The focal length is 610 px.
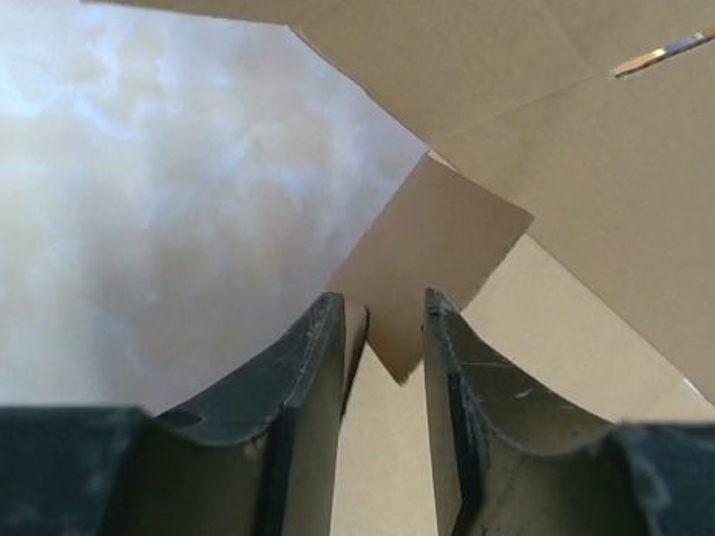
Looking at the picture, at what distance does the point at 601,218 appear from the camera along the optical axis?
9.32 inches

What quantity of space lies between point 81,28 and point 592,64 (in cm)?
15.7

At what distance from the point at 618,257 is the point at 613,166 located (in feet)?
0.241

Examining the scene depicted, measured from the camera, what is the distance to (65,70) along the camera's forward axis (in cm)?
18.5

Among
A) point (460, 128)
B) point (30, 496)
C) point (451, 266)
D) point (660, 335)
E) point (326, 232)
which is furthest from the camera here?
point (660, 335)

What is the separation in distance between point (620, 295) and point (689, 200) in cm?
9.1

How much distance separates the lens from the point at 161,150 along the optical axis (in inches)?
8.00

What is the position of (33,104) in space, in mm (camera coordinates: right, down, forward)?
(-97, -49, 179)

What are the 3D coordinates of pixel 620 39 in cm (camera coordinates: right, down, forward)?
(7.0, -6.1, 15.4)

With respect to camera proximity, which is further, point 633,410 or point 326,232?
point 633,410

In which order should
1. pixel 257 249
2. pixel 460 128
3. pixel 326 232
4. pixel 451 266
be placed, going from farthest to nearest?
pixel 326 232 > pixel 257 249 > pixel 460 128 > pixel 451 266

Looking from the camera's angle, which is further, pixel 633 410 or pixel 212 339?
pixel 633 410

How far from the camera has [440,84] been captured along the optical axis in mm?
178

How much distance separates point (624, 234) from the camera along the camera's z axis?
247mm

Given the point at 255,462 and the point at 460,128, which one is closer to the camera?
the point at 255,462

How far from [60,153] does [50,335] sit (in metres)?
0.055

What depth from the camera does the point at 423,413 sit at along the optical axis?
0.856 ft

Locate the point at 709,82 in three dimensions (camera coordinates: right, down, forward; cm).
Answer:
(10.1, -5.3, 16.5)

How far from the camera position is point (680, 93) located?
0.170 metres

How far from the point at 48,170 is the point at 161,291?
5.0 cm

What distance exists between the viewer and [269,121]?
23.1 cm

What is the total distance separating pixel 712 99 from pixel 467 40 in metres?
0.077

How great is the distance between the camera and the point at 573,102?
178 millimetres
